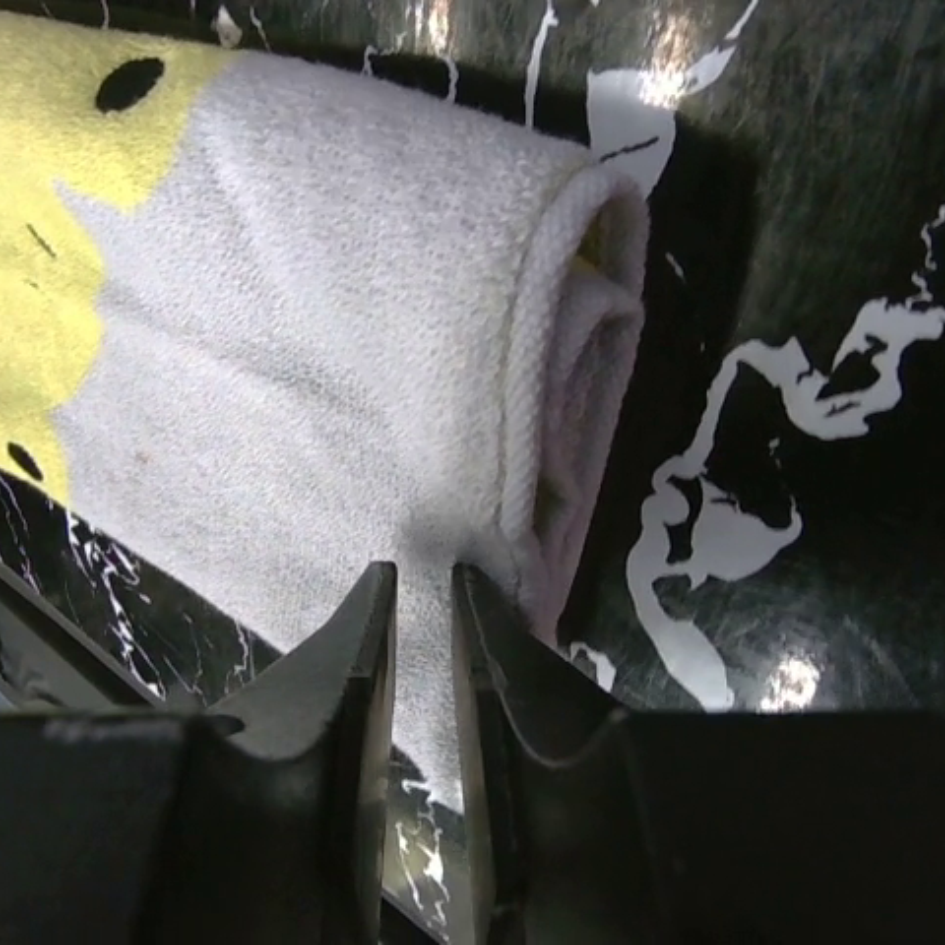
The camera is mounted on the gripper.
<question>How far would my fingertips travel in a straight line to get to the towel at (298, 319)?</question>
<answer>~55 millimetres</answer>
